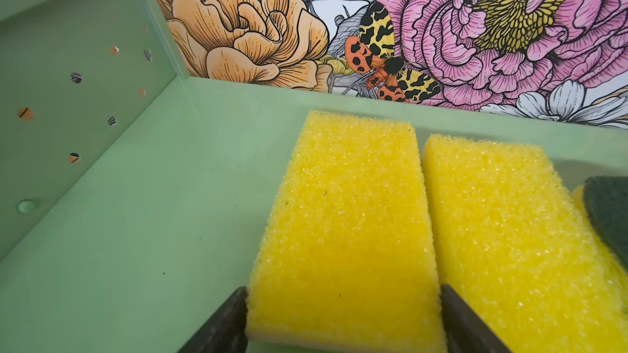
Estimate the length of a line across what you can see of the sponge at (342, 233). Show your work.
Real size ≈ 6.7 cm
Opposite edges: (268, 224), (432, 246)
Size in pixels = √((432 − 268)² + (246 − 224)²) = 165 px
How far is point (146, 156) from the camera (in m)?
0.161
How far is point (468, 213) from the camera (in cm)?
12.0
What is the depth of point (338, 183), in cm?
12.0
